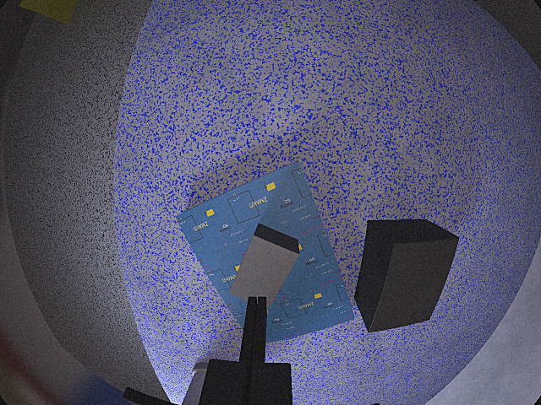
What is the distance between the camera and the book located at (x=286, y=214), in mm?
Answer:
roughly 208 mm
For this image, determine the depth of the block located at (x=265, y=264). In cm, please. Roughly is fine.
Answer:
roughly 18 cm
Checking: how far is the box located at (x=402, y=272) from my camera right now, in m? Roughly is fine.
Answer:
roughly 0.16 m
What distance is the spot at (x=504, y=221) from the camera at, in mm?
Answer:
roughly 200 mm
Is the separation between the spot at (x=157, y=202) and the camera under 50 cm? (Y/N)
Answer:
Y
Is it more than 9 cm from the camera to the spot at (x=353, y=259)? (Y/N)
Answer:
Y
